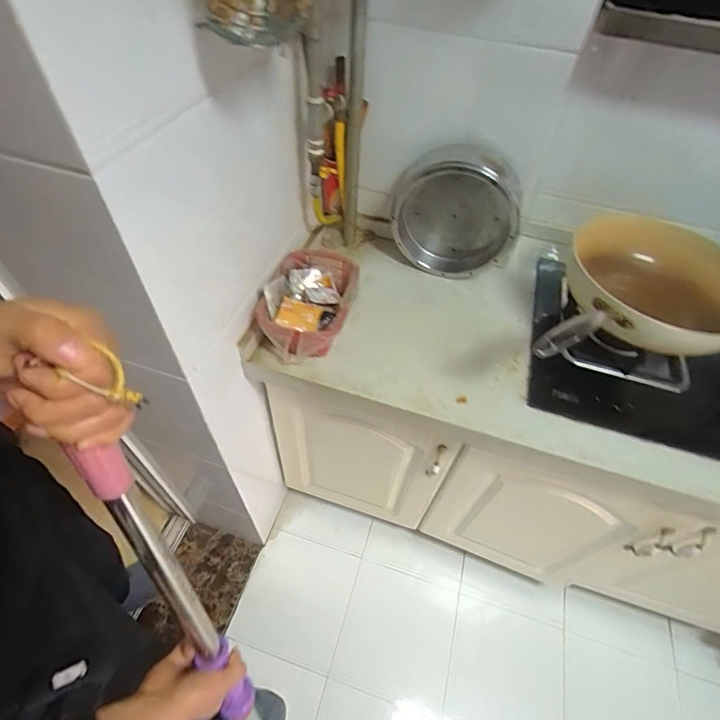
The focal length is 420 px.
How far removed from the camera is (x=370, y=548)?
1.28 meters

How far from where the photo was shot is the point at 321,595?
1.21 meters

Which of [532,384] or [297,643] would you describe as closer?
[532,384]

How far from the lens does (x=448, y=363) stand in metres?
0.76

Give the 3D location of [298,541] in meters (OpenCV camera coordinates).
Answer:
(-0.188, 0.555, 1.278)

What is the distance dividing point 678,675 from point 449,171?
1385 mm

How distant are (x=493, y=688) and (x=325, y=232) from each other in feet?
4.03

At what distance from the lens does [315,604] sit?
3.908 feet

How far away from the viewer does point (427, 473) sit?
90.0 cm

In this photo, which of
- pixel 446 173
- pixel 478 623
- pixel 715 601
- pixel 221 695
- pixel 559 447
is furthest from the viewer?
pixel 478 623

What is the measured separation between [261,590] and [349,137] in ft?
3.86

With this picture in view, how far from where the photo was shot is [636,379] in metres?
0.74

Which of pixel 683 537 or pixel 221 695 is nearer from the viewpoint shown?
pixel 221 695

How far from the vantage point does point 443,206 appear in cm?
82.8

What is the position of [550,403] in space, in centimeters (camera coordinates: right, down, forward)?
(32.5, 7.4, 71.1)

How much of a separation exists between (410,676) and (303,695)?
0.921 ft

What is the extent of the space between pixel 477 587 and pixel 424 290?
90.9cm

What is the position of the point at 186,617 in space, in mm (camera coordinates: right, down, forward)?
(-177, 263, 426)

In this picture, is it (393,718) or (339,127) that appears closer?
(339,127)

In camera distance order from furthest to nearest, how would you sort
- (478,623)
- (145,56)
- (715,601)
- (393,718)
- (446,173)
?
(478,623)
(393,718)
(715,601)
(446,173)
(145,56)

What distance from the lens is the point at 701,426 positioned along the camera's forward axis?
68.7 centimetres

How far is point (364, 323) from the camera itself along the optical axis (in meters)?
0.80

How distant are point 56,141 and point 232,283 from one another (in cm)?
36.5
